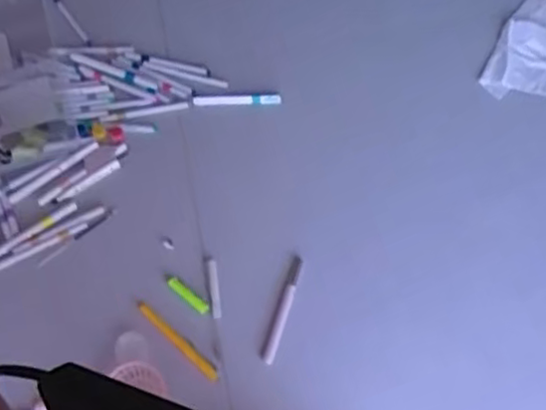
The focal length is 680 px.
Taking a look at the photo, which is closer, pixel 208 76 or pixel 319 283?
pixel 319 283

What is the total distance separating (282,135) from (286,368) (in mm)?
327

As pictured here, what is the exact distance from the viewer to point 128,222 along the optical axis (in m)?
0.928

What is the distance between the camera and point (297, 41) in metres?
1.052

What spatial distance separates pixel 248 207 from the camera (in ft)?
3.061

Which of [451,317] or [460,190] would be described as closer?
[451,317]

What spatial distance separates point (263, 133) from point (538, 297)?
0.448 meters

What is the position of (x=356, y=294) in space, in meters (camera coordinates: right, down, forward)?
(0.108, 0.115, 0.877)

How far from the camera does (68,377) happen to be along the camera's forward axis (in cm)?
26.3

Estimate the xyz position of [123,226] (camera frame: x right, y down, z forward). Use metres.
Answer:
(-0.202, 0.029, 0.927)

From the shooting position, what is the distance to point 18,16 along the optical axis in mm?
1037

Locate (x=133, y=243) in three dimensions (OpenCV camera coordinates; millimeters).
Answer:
(-185, 51, 913)

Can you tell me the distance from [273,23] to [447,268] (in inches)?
17.40

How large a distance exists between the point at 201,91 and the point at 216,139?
0.254ft

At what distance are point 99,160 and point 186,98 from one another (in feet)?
0.499

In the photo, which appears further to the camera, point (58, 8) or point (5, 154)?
point (58, 8)

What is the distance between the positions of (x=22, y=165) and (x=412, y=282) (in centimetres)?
54.3

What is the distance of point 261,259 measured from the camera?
901mm

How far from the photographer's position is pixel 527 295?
3.063ft

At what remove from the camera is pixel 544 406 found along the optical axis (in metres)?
0.881

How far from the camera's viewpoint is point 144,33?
1142 mm
